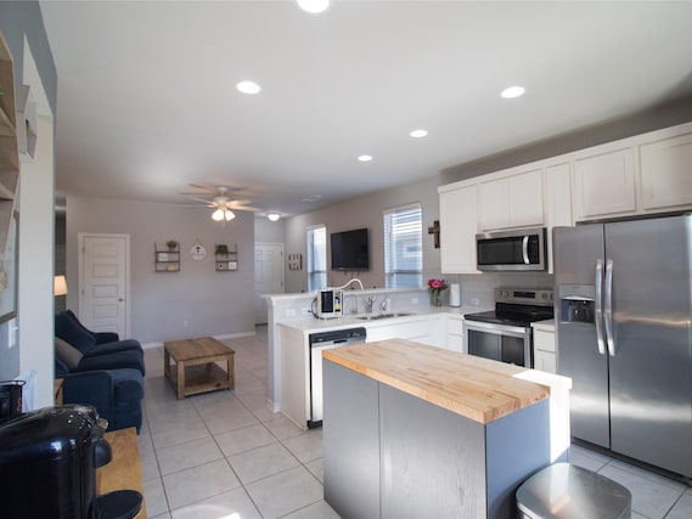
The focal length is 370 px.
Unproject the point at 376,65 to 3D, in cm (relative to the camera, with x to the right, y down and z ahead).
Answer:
(19, -119, 227)

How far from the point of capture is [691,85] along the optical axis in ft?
8.34

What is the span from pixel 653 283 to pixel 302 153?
326 cm

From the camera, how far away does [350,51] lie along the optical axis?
2.13 metres

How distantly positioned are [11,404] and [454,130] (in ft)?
11.2

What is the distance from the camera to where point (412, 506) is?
1.56 meters

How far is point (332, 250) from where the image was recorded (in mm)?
7214

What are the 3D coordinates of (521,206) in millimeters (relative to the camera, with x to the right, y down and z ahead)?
(1743, -531, 3624)

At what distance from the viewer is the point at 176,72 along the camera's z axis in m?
2.37

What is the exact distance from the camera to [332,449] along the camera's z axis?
2127mm

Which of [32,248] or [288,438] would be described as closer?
[32,248]

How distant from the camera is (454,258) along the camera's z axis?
4.35m

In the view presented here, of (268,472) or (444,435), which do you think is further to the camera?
(268,472)

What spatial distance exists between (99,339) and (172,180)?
2.33m

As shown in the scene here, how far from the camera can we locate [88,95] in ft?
8.79

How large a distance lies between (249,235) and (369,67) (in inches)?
234

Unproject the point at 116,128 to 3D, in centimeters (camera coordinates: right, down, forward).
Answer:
(-198, -113, 328)

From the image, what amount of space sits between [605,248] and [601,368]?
87cm

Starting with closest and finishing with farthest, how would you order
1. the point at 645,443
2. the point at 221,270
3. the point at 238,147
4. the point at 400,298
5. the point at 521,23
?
1. the point at 521,23
2. the point at 645,443
3. the point at 238,147
4. the point at 400,298
5. the point at 221,270

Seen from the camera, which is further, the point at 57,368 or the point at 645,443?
the point at 57,368

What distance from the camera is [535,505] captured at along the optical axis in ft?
3.93

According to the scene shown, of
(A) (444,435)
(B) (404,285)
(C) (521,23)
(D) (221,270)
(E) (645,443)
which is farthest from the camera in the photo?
(D) (221,270)

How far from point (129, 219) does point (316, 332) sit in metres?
5.17
